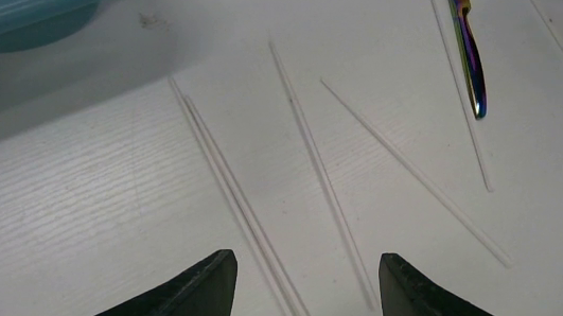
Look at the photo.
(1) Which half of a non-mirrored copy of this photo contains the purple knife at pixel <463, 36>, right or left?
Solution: right
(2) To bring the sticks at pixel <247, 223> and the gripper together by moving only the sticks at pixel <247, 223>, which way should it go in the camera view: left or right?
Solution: right
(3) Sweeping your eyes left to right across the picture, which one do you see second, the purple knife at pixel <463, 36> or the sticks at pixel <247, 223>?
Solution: the purple knife
